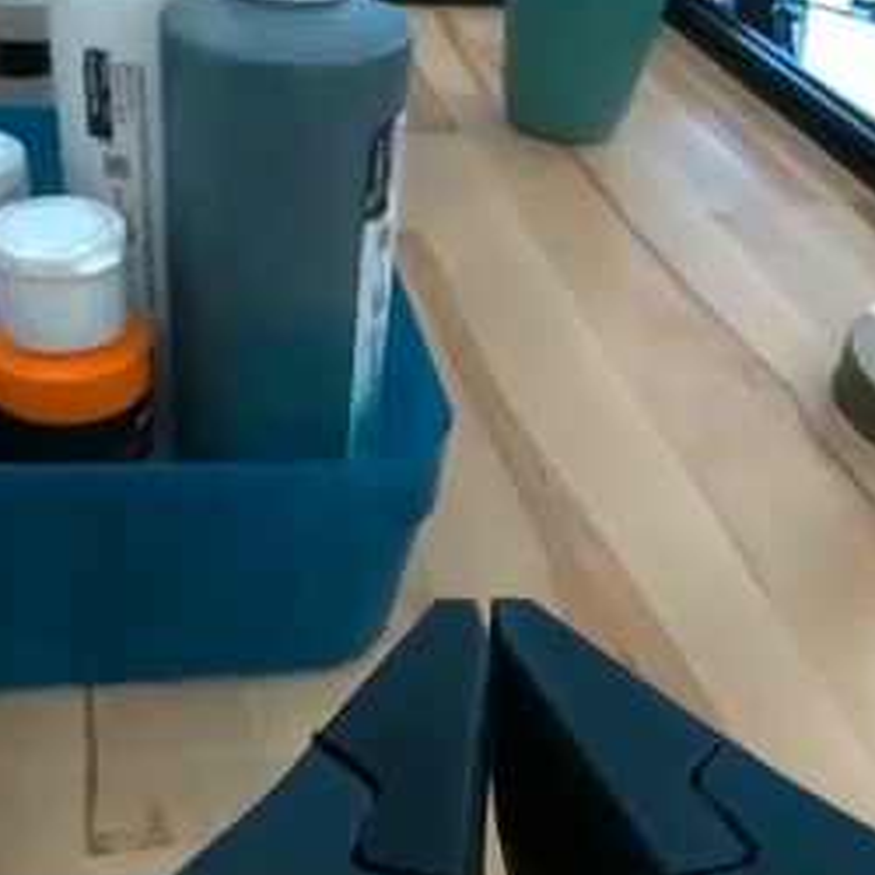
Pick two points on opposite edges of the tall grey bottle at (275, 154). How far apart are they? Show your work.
Real size ~ 4.4 cm
Endpoints: (169, 154), (397, 154)
Apparent size = 397 - 169 = 228 px
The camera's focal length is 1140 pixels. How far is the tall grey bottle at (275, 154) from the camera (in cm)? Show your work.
Depth = focal length * real size / apparent size = 1140 * 4.4 / 228 = 22.0 cm
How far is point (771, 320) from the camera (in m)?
0.428
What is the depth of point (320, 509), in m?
0.228
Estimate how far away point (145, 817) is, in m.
0.234
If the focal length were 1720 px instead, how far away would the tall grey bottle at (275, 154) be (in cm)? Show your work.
Depth = focal length * real size / apparent size = 1720 * 4.4 / 228 = 33.2 cm
